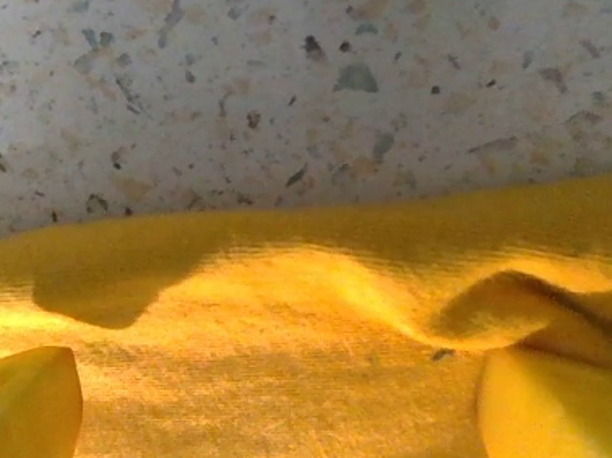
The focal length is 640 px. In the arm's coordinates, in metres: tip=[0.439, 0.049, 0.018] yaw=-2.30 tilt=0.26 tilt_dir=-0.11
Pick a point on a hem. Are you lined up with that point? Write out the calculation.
Hem: at (270, 231)
Spot straight below the gripper: (284, 366)
Error right in the image ≈ -0.001 m
Error up in the image ≈ 0.024 m
Image right, in the arm's axes = (cos(yaw), sin(yaw)) = (cos(-2.30), sin(-2.30)) = (-0.666, -0.746)
Image up, in the arm's axes = (-sin(yaw), cos(yaw)) = (0.746, -0.666)
Move = error right × image right + error up × image up = -0.001 × (-0.666, -0.746) + 0.024 × (0.746, -0.666) = (0.019, -0.015) m
Target = tip + move = (0.439, 0.049) + (0.019, -0.015) = (0.458, 0.034) m
Length of the move = √(0.019² + (-0.015)²) = 0.024 m
Lined up (within 0.02 m)? 0.024 ≥ 0.02, so no
